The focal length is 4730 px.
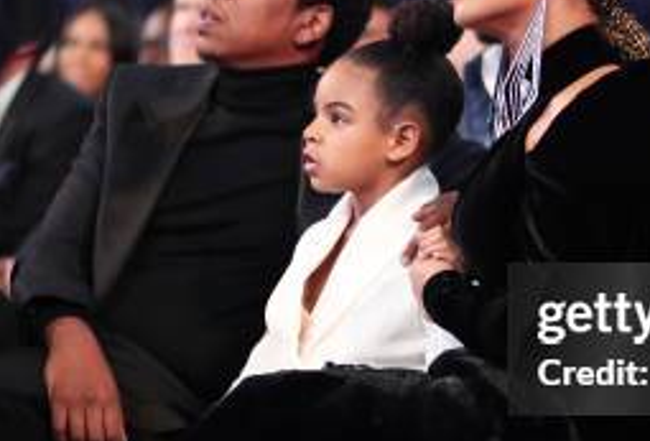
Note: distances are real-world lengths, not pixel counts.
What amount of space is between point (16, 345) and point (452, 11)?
3.98ft

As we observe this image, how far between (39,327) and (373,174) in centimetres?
107

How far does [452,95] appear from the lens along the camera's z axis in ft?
31.6

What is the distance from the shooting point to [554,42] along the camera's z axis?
8884 mm

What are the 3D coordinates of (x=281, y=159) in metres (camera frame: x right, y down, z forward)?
(-0.10, -0.14, 10.53)

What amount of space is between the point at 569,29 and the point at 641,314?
635 mm

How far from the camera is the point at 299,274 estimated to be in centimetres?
955

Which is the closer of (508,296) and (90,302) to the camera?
(508,296)

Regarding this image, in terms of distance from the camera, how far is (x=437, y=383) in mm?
8675

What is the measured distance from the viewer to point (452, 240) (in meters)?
8.76

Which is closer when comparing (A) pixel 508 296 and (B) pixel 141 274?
(A) pixel 508 296

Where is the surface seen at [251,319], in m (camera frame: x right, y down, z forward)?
(-0.16, 0.22, 10.34)

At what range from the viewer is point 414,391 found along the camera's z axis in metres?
8.67

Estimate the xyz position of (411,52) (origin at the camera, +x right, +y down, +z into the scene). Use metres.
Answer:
(0.18, -0.34, 9.65)

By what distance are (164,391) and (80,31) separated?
22.2ft

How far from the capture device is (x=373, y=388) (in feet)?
28.6

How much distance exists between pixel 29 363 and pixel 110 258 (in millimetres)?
439

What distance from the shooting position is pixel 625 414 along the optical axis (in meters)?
8.89

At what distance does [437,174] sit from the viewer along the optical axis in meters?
9.93

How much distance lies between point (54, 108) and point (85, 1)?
12.0 feet

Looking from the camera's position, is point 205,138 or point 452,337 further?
point 205,138
